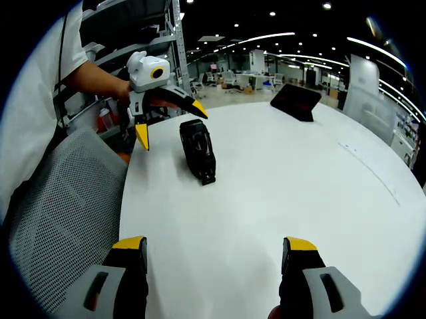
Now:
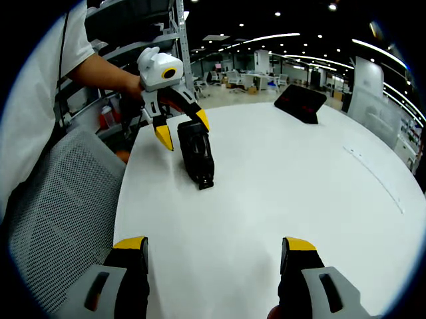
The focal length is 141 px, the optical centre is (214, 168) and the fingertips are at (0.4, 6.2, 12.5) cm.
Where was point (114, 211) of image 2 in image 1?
[118, 211]
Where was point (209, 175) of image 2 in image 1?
[211, 171]
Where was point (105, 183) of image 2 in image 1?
[108, 183]
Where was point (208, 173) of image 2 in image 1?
[209, 169]
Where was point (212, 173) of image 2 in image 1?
[214, 169]
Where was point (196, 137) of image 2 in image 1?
[198, 135]
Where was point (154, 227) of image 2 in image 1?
[154, 227]
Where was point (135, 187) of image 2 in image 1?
[138, 187]
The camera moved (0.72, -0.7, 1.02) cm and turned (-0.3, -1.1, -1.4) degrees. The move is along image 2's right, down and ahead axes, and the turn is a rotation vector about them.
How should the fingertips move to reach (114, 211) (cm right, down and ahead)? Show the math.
Same point in image 1: (118, 211)
Lens distortion: too large to triangulate
Depth ~ 21.2 cm
Right of the camera ~ -19.4 cm
Down from the camera ~ 8.2 cm
Offset = (right, down, depth) - fingertips = (-19.4, 8.2, 21.2) - (0.4, 6.2, 12.5) = (-19.8, 2.0, 8.7) cm
Between the fingers? no
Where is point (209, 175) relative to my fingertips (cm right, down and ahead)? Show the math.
Same point in image 1: (211, 171)
Lens distortion: small
Without the rotation = (211, 171) rotated by (0.3, 1.1, 1.4) degrees = (214, 170)
Shift in x = 214 - 209 = 5 px, too small to triangulate
Depth ~ 22.0 cm
Right of the camera = (x - centre x) * depth / focal length = (209 - 214) * 22.0 / 141 = -0.8 cm
Down from the camera = (y - centre y) * depth / focal length = (175 - 168) * 22.0 / 141 = 1.1 cm
Offset = (right, down, depth) - fingertips = (-0.8, 1.1, 22.0) - (0.4, 6.2, 12.5) = (-1.2, -5.1, 9.5) cm
Between the fingers? no
